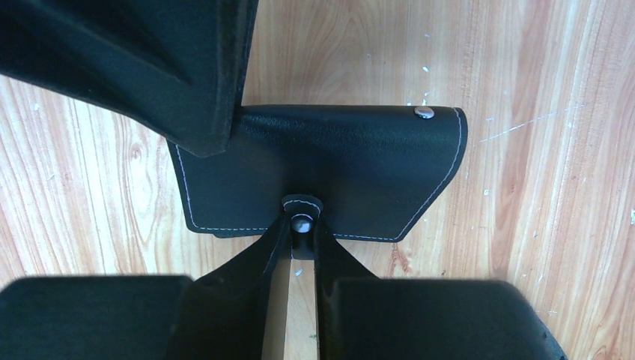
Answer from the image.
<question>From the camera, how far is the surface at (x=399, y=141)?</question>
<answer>Looks like 11.3 cm.</answer>
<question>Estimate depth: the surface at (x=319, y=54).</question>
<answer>I'd estimate 14.3 cm.</answer>
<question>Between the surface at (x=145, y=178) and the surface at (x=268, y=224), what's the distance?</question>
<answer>Somewhere around 6.0 cm.</answer>
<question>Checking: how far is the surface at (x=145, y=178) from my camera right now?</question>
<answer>14.7 cm or so.</answer>
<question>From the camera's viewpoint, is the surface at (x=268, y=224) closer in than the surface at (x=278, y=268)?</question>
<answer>No</answer>
